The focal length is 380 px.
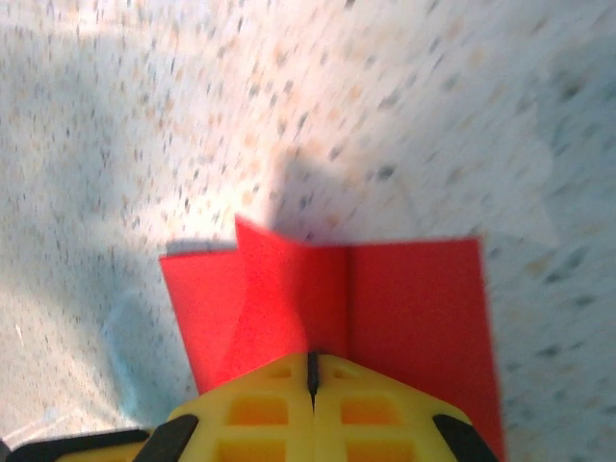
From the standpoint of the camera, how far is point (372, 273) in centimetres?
7.8

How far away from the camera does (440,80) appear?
63 mm

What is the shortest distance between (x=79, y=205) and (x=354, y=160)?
13.4 cm

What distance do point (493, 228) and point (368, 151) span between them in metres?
0.027

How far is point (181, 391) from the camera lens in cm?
14.2

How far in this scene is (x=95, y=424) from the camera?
0.212 meters

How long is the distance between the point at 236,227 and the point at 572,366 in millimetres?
78

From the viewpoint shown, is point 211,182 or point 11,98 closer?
point 211,182

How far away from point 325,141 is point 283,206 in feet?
0.064

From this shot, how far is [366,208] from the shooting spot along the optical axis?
77 millimetres

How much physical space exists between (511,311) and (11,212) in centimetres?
25.9

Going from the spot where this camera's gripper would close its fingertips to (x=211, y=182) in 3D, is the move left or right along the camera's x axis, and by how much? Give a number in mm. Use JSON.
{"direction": "left", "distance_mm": 28}

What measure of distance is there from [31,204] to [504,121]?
221 millimetres

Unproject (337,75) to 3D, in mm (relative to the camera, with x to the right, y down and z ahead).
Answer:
(5, -31, 73)

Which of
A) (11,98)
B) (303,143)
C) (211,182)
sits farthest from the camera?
(11,98)

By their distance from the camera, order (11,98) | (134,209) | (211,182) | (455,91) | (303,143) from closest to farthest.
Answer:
(455,91)
(303,143)
(211,182)
(134,209)
(11,98)

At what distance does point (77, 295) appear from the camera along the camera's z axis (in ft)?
0.599

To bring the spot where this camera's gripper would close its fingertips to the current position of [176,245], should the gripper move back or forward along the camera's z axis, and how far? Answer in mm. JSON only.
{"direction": "forward", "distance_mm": 28}

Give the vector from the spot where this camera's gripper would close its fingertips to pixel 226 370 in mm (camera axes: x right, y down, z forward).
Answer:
(-27, 8, 25)

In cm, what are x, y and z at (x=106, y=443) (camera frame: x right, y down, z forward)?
(-6.7, 6.8, 12.2)

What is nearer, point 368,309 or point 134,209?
point 368,309

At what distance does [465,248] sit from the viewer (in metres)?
0.066

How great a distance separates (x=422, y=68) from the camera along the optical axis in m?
0.064

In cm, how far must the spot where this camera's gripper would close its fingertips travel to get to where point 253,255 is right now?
3.4

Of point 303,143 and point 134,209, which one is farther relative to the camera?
point 134,209

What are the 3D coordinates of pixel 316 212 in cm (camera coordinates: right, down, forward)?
(0.1, -0.5, 8.4)

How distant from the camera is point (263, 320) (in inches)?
4.00
